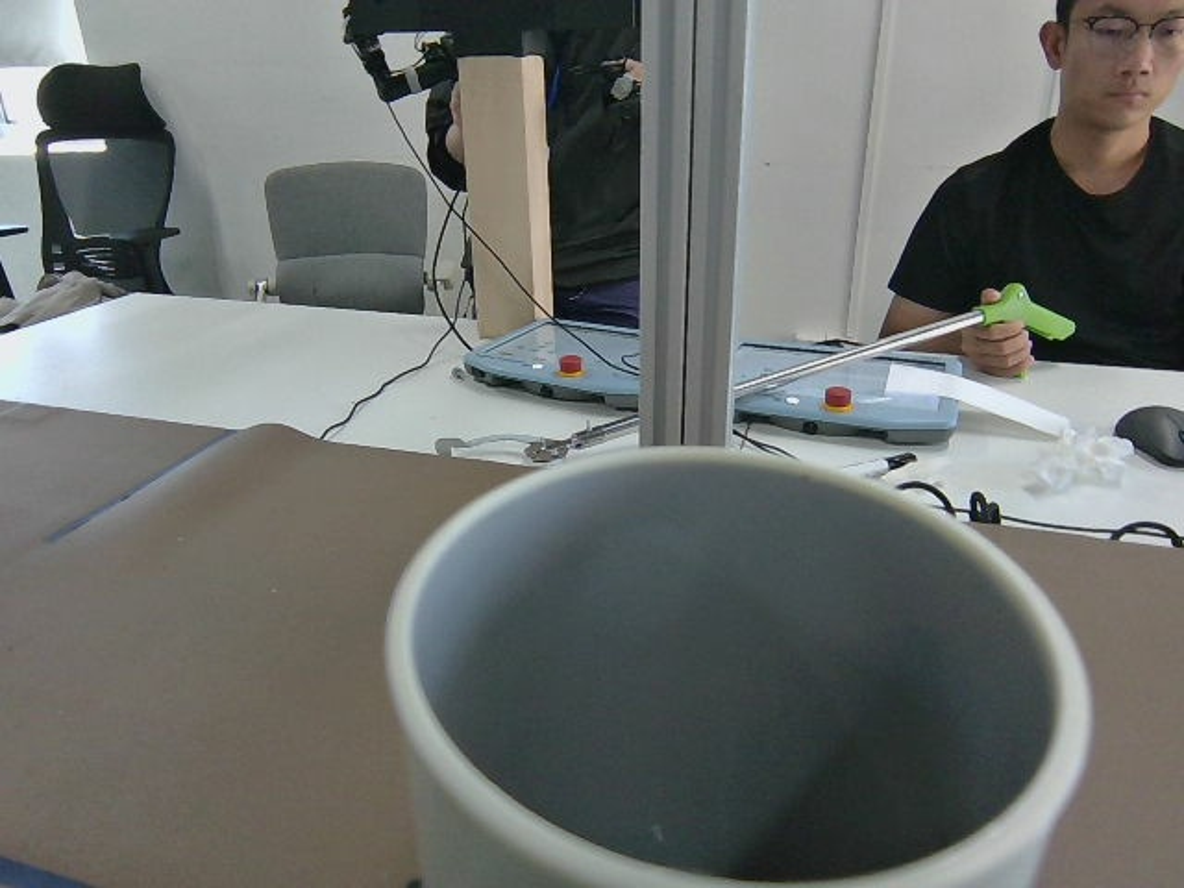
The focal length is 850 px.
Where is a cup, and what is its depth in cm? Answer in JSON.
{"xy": [689, 666], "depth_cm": 14.1}
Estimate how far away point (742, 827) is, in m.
0.150
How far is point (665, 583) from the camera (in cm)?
13.6
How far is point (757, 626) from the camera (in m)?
0.136
